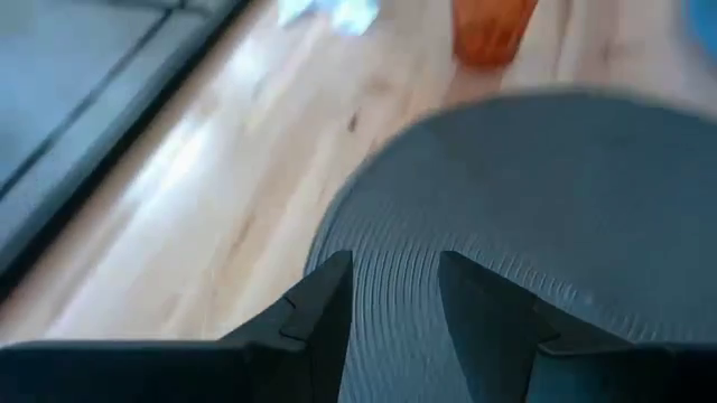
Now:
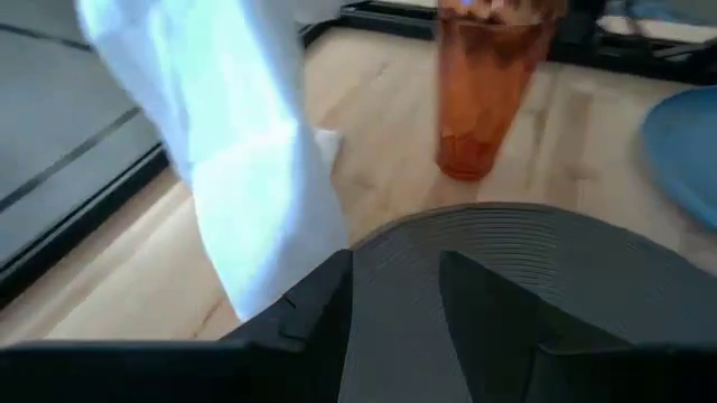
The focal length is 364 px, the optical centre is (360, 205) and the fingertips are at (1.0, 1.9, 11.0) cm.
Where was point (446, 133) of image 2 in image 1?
[464, 19]
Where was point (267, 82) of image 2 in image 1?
out of view
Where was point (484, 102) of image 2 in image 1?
out of view
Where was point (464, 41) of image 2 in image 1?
out of view
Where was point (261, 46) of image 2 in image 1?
out of view
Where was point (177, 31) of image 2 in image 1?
out of view
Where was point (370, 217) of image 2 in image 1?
[387, 121]
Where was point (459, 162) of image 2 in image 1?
[480, 52]
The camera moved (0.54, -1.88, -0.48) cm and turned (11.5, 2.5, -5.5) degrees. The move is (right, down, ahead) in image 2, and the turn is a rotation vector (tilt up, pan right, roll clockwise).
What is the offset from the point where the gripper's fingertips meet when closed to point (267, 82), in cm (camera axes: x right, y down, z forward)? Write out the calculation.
In image 1: out of view, so can't triangulate
Depth ~ 15.7 cm
Right of the camera = (x - centre x) * depth / focal length = (267 - 360) * 15.7 / 364 = -4.0 cm
Down from the camera = (y - centre y) * depth / focal length = (82 - 205) * 15.7 / 364 = -5.3 cm
Offset = (right, down, depth) - fingertips = (-4.0, -5.3, 15.7) - (1.0, 1.9, 11.0) = (-5.0, -7.2, 4.7) cm
Between the fingers? no
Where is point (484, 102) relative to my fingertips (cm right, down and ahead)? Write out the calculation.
In image 1: out of view, so can't triangulate
Depth ~ 30.0 cm
Right of the camera = (x - centre x) * depth / focal length = (484 - 360) * 30.0 / 364 = 10.2 cm
Down from the camera = (y - centre y) * depth / focal length = (102 - 205) * 30.0 / 364 = -8.5 cm
Offset = (right, down, depth) - fingertips = (10.2, -8.5, 30.0) - (1.0, 1.9, 11.0) = (9.2, -10.4, 19.0) cm
Between the fingers? no
